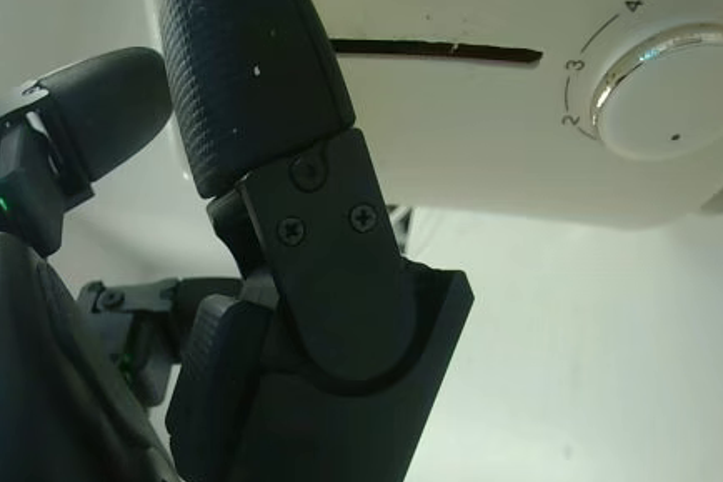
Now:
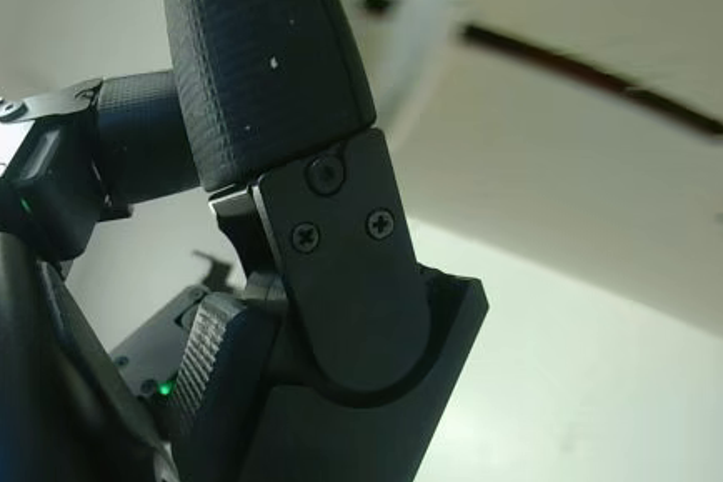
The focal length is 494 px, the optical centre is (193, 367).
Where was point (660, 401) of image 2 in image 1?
[643, 310]
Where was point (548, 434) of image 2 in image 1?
[569, 379]
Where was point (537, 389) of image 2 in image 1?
[551, 345]
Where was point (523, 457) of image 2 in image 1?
[555, 409]
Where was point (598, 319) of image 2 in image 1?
[582, 265]
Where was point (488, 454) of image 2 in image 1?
[527, 420]
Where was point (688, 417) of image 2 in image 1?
[667, 313]
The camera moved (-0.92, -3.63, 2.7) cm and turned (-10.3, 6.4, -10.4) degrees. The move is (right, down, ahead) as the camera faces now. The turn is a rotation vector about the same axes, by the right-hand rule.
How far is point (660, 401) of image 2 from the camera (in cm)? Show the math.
Same point in image 1: (643, 310)
Lens distortion: small
With the camera's turn undone = (643, 310) rotated by (10.3, -6.4, 10.4) degrees = (569, 300)
Parallax in y = 300 - 401 = -101 px
Pixels from centre = 300 - 367 = -67 px
Depth = (focal length * move down - pixels from centre * move ahead) / parallax = (494 * (-3.63) - (-67) * 2.7) / (-101) = (-1793.22 - (-180.9)) / (-101) = -1612.32 / (-101) = 16.0 cm
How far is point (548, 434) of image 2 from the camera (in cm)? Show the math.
Same point in image 1: (569, 379)
Lens distortion: small
With the camera's turn undone = (569, 379) rotated by (10.3, -6.4, 10.4) degrees = (489, 351)
Parallax in y = 351 - 434 = -83 px
Pixels from centre = 351 - 367 = -16 px
Depth = (focal length * move down - pixels from centre * move ahead) / parallax = (494 * (-3.63) - (-16) * 2.7) / (-83) = (-1793.22 - (-43.2)) / (-83) = -1750.02 / (-83) = 21.1 cm
